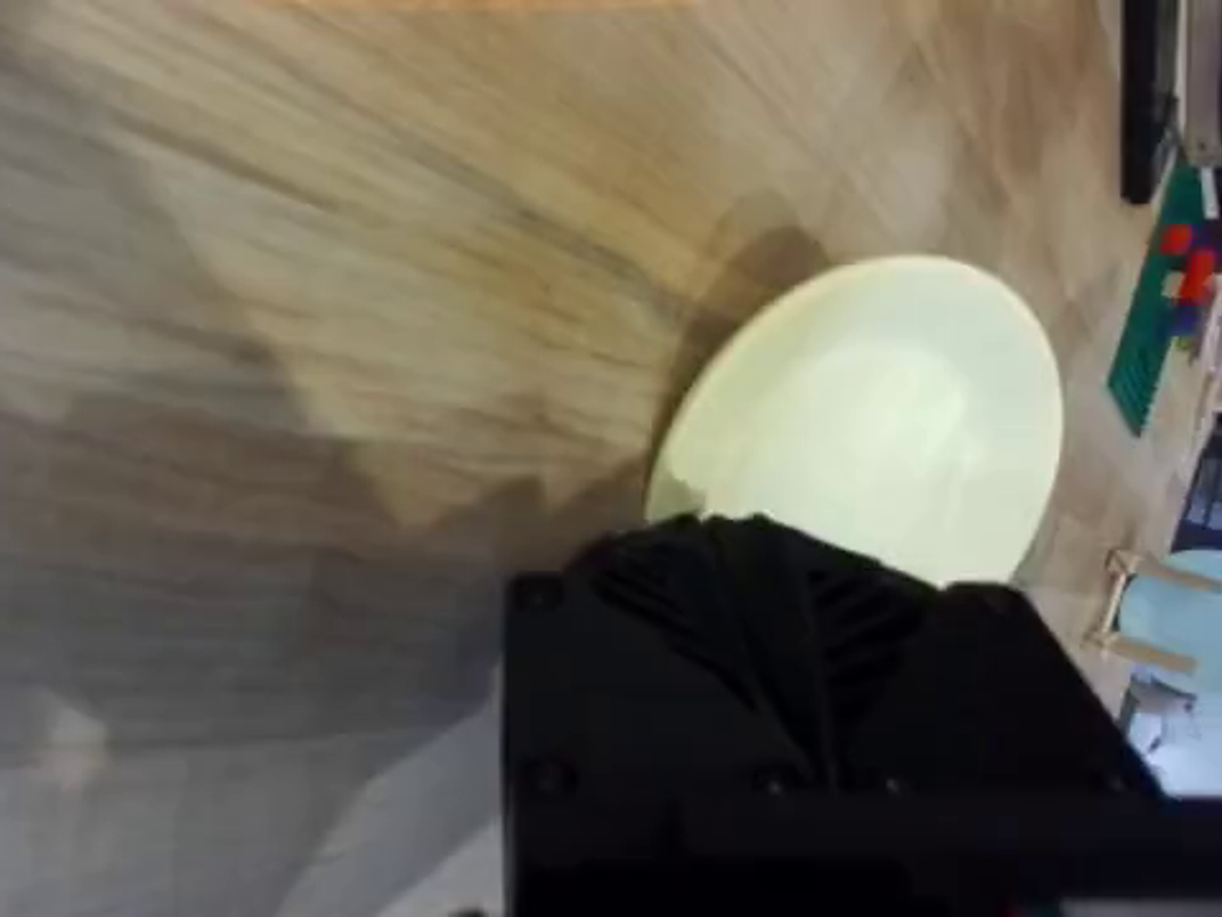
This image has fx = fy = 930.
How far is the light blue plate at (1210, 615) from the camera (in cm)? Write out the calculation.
Real size ≈ 11.3 cm
Opposite edges: (1210, 551), (1210, 691)
Apparent size = 691 − 551 = 140 px
Distance = focal length × real size / apparent size = 930 × 11.3 / 140 = 75.1 cm
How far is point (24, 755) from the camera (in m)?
0.112
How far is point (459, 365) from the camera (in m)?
0.151
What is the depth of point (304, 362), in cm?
12.8
